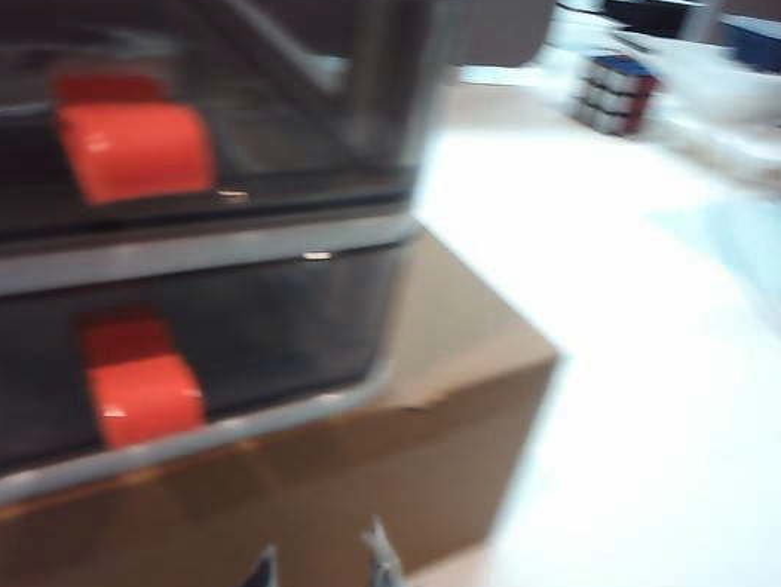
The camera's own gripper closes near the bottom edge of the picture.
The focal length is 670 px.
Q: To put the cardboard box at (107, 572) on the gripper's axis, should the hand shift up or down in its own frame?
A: down
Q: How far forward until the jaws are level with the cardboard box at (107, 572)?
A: approximately 4.7 centimeters
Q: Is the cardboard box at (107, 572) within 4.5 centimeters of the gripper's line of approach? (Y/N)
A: N
